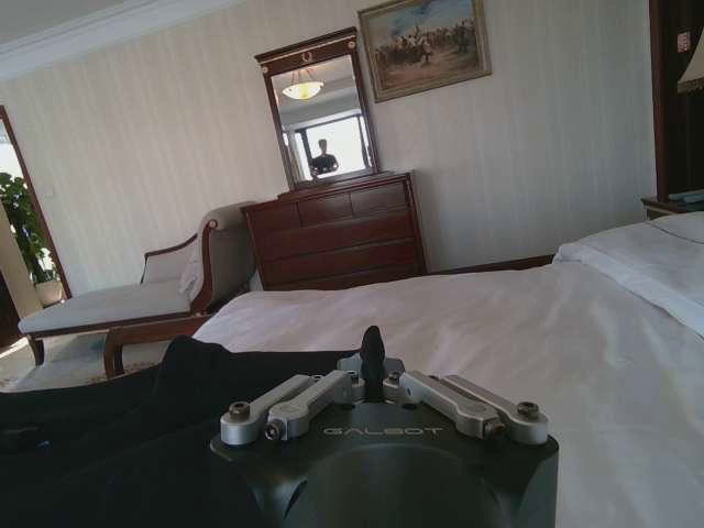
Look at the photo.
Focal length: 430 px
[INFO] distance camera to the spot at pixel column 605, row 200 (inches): 115
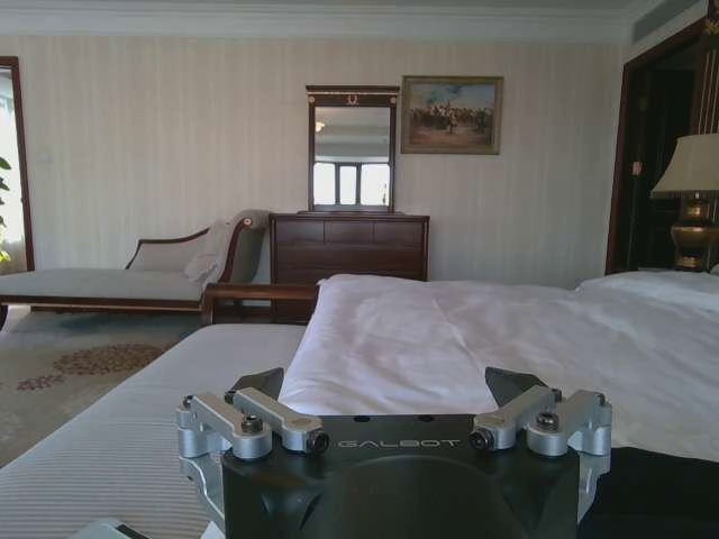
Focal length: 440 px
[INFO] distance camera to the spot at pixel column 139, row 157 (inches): 143
